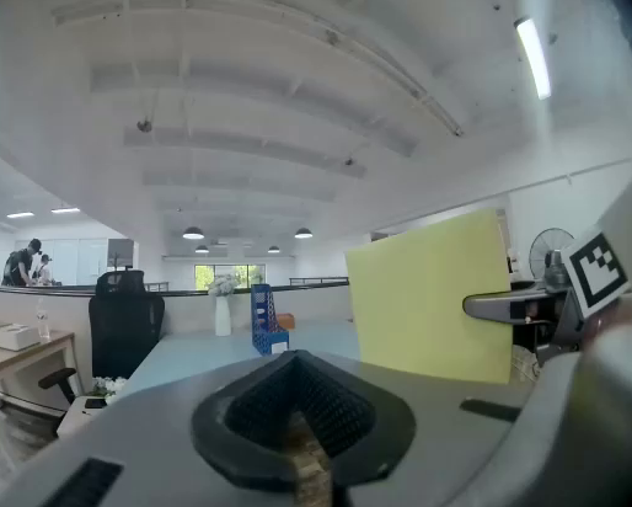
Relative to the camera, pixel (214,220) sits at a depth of 5.7 m.
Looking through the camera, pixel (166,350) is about 0.6 m away.
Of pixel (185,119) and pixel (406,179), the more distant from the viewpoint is pixel (406,179).
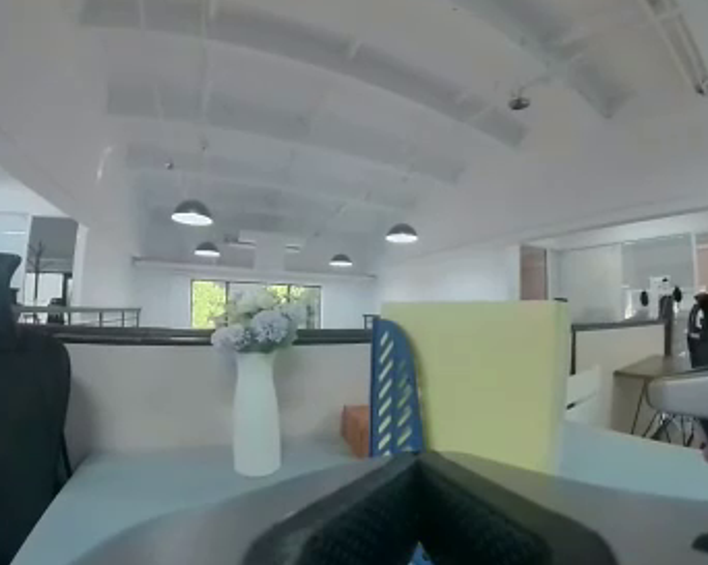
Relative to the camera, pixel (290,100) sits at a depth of 3.6 m.
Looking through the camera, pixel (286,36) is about 2.7 m away.
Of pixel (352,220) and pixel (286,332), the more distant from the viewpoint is pixel (352,220).
